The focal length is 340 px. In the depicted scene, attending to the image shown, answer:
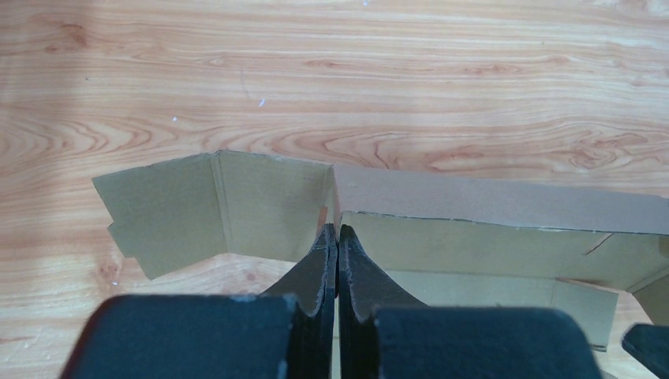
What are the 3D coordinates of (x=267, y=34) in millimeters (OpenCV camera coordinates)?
(-59, -127, 271)

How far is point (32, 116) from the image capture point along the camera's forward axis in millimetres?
235

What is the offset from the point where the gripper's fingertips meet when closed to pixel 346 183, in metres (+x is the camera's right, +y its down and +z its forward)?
(0.004, -0.022, 0.008)

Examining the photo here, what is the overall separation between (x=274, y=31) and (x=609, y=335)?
346 millimetres

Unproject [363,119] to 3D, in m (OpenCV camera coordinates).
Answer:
(0.018, -0.057, 0.268)

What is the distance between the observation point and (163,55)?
0.841ft

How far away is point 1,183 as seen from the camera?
0.225m

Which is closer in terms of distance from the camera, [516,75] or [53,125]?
[53,125]

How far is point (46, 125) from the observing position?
9.28 inches

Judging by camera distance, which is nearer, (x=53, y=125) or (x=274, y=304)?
(x=274, y=304)

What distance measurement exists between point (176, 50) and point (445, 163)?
0.226 m

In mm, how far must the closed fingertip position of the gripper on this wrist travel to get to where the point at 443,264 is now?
122

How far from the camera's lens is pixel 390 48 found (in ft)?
0.929

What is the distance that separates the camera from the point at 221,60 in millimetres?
262

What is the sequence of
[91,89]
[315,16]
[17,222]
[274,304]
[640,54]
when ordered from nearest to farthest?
1. [274,304]
2. [17,222]
3. [91,89]
4. [315,16]
5. [640,54]

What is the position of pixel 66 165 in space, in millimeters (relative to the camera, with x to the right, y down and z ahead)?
(-189, -19, 232)

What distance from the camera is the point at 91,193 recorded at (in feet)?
0.758

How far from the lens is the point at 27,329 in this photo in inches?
8.30

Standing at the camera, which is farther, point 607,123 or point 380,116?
point 607,123

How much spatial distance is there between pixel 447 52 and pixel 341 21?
0.308 ft

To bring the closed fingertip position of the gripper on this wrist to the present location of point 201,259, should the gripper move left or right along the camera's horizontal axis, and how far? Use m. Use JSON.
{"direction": "left", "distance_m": 0.089}

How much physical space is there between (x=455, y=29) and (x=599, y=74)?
14.0 cm

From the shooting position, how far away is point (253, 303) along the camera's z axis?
0.110 ft

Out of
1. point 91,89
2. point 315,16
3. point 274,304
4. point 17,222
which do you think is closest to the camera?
point 274,304

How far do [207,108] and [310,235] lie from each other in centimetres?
12.5

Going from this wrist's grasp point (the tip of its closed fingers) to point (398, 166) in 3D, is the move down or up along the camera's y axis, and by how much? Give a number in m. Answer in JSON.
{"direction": "up", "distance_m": 0.038}

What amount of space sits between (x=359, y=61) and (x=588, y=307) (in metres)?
0.256
